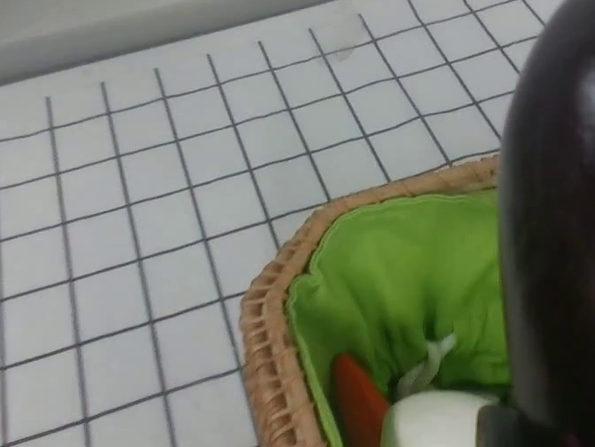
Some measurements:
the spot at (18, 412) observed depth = 44 centimetres
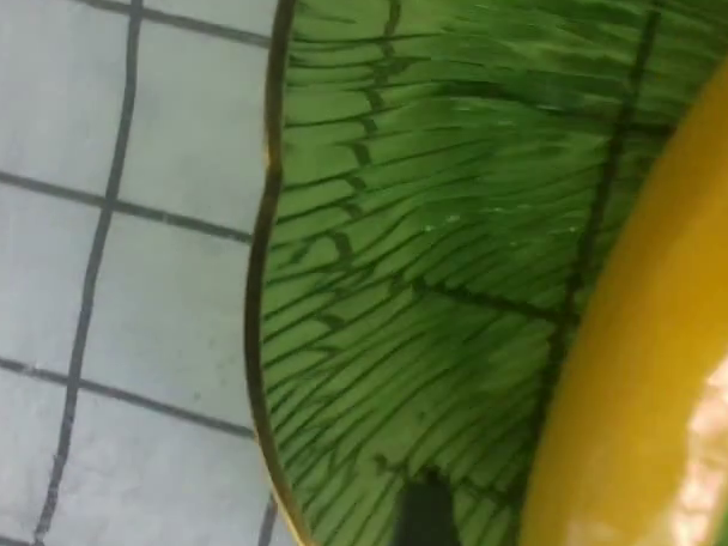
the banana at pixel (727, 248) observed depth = 16 centimetres
